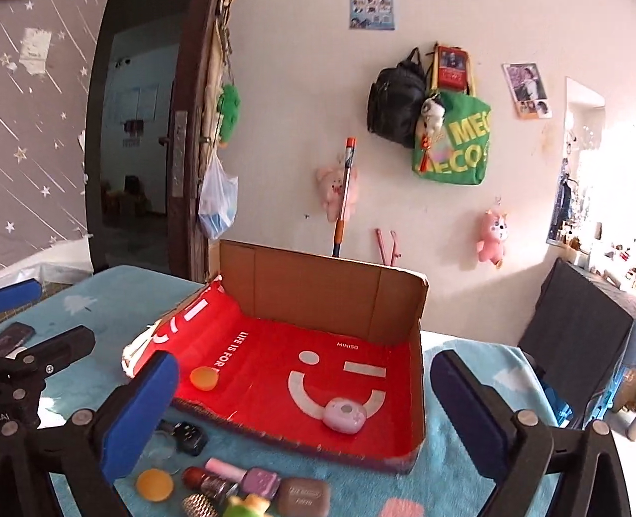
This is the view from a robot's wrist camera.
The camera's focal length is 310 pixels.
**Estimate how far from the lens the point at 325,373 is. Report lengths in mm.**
422

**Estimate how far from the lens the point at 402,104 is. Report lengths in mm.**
1005

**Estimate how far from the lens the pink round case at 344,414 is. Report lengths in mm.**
319

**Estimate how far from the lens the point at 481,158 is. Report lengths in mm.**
1056

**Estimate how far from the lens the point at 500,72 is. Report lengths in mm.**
1024

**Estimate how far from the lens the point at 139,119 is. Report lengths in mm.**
3531

